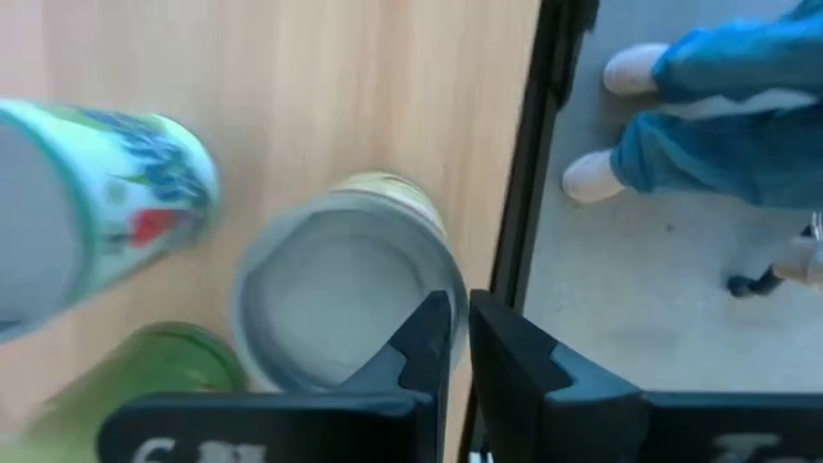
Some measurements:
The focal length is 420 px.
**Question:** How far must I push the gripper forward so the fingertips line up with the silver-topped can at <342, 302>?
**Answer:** 1.2 centimetres

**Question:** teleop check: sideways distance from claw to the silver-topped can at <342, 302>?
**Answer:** 3.2 centimetres left

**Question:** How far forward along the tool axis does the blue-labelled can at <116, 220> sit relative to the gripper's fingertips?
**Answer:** 1.3 centimetres

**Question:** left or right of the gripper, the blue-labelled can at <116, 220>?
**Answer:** Left

